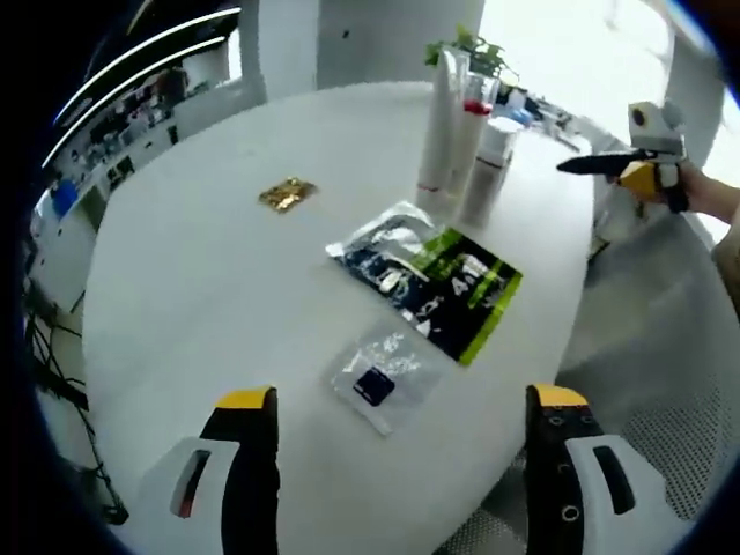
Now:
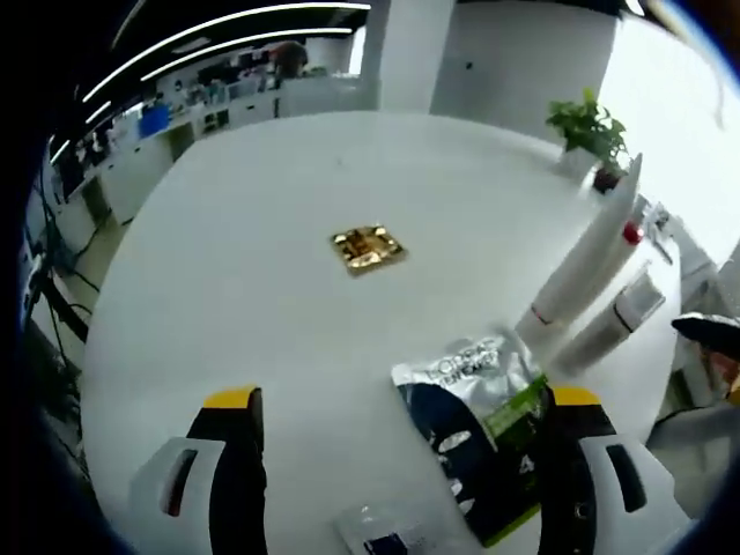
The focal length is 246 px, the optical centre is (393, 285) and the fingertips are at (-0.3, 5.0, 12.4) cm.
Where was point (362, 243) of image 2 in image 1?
[283, 192]
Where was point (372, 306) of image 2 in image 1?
[302, 224]
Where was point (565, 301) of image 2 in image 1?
[440, 169]
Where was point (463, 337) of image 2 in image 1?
[374, 220]
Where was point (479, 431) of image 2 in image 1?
[408, 271]
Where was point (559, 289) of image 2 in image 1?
[429, 161]
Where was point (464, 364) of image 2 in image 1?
[380, 234]
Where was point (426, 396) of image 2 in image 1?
[357, 257]
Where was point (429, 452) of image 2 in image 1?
[377, 297]
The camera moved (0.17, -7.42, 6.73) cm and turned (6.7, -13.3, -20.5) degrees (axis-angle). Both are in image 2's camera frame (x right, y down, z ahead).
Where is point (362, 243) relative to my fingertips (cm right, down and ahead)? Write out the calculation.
In image 1: (283, 192)
Lens distortion: too large to triangulate
Depth ≈ 25.2 cm
Right of the camera = (x − centre x) × depth ÷ focal length = (362 − 393) × 25.2 ÷ 246 = -3.2 cm
Down from the camera = (y − centre y) × depth ÷ focal length = (243 − 285) × 25.2 ÷ 246 = -4.3 cm
Offset = (right, down, depth) − fingertips = (-3.2, -4.3, 25.2) − (-0.3, 5.0, 12.4) = (-2.9, -9.3, 12.8) cm
Would the fingertips close on that exact spot? no
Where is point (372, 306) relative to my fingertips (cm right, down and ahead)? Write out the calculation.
In image 1: (302, 224)
Lens distortion: too large to triangulate
Depth ≈ 20.2 cm
Right of the camera = (x − centre x) × depth ÷ focal length = (372 − 393) × 20.2 ÷ 246 = -1.7 cm
Down from the camera = (y − centre y) × depth ÷ focal length = (306 − 285) × 20.2 ÷ 246 = 1.7 cm
Offset = (right, down, depth) − fingertips = (-1.7, 1.7, 20.2) − (-0.3, 5.0, 12.4) = (-1.4, -3.3, 7.8) cm
Would the fingertips close on that exact spot? no
